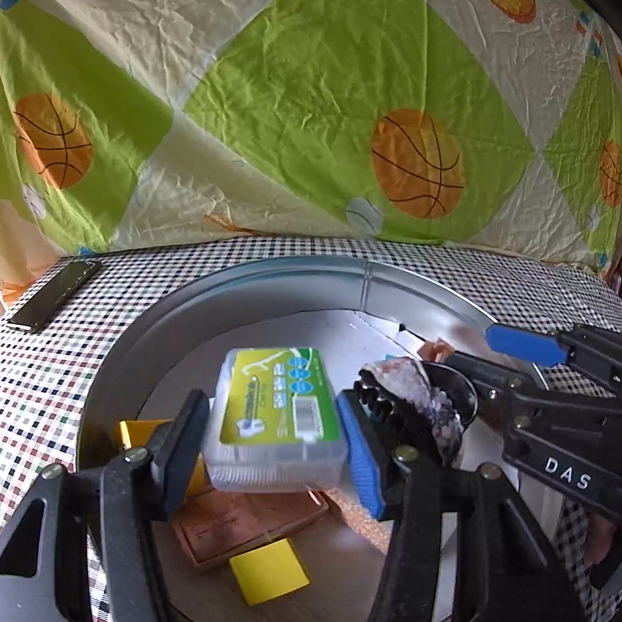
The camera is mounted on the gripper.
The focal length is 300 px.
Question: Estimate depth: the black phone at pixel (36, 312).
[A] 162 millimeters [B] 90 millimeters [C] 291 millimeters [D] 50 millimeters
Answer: C

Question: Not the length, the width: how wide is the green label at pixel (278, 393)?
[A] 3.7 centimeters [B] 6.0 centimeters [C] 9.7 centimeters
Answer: A

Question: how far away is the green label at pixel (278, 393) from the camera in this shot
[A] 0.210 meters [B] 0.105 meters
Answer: B

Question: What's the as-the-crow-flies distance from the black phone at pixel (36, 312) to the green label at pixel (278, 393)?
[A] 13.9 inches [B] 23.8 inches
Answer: A

